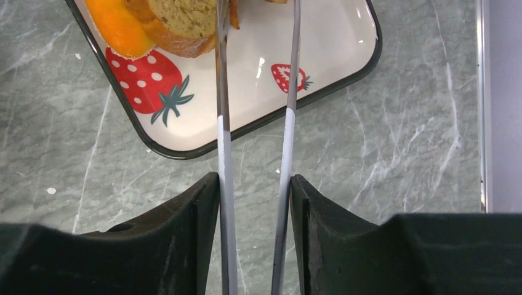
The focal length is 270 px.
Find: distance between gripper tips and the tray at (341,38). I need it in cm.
About 20.9 cm.
